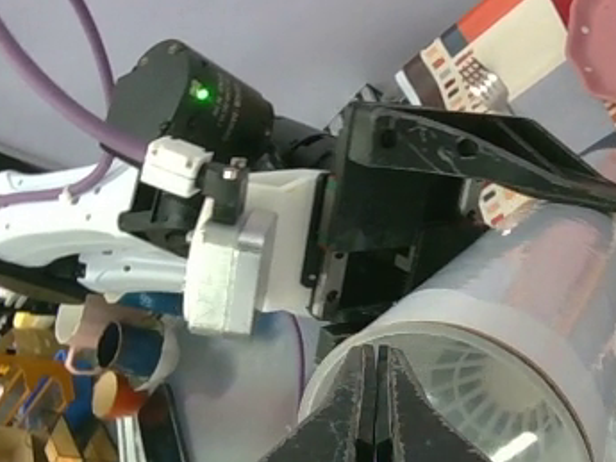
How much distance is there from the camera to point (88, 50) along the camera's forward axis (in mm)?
753

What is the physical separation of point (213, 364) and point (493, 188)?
1.517ft

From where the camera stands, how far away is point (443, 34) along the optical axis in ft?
2.448

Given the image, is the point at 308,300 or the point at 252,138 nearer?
the point at 308,300

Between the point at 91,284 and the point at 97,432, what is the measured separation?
2.389 metres

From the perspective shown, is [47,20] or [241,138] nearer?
[241,138]

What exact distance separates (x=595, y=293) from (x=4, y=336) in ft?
11.361

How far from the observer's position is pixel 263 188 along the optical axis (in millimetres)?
274

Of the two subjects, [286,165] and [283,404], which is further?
[283,404]

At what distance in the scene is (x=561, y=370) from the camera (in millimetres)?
154

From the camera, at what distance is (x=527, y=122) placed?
30.8 centimetres

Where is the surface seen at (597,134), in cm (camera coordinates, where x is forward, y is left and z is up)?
(57.4, -24.6, 8.2)

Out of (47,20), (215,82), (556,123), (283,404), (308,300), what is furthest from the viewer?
(283,404)

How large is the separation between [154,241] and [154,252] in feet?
0.304

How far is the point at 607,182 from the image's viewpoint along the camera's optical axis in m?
0.279

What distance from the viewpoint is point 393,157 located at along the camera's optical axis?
0.263 metres

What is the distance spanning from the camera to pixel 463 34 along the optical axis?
0.729 meters

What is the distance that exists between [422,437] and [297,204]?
0.196 metres

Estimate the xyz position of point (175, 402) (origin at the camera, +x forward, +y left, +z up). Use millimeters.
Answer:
(937, 173, -227)

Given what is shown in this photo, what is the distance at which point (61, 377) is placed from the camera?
289.3cm

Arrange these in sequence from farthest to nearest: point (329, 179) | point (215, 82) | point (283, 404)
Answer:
1. point (283, 404)
2. point (215, 82)
3. point (329, 179)

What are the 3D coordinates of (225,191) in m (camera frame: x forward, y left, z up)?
(0.248, 0.028, 0.013)

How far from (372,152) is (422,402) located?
16.1 centimetres
